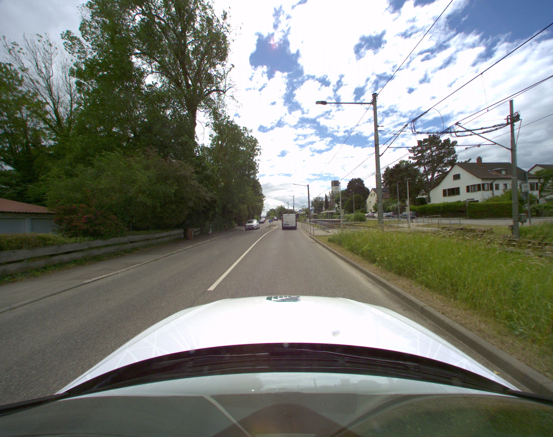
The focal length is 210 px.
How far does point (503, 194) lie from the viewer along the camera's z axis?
31.5 meters

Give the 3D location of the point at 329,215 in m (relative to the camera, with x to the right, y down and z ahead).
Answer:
(17.61, -0.56, 74.48)

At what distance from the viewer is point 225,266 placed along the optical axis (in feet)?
21.2

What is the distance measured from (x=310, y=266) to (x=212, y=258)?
157 inches

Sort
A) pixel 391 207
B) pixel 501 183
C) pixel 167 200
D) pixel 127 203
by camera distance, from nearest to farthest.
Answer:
1. pixel 127 203
2. pixel 167 200
3. pixel 501 183
4. pixel 391 207

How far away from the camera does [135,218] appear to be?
1223 centimetres

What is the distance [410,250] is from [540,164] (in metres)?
62.5

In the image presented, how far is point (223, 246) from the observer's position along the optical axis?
1188 centimetres

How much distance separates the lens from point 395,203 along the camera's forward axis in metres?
49.4

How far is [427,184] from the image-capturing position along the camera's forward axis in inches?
2521

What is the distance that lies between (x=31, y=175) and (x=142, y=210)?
65.0ft

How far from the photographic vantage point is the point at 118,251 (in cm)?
955

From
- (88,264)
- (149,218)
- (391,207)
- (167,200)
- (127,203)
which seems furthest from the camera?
(391,207)

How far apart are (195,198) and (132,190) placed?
5944mm

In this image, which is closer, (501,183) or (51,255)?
(51,255)

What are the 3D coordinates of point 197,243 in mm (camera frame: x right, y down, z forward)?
(-5440, 1688, 13517)

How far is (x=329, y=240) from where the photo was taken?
459 inches

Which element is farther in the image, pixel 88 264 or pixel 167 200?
pixel 167 200

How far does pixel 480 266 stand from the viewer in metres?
3.22

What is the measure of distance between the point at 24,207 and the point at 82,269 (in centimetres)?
1425

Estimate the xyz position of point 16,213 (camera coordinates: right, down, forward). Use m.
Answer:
(-16.40, -0.25, 12.87)

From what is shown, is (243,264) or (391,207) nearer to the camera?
(243,264)

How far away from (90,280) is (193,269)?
101 inches
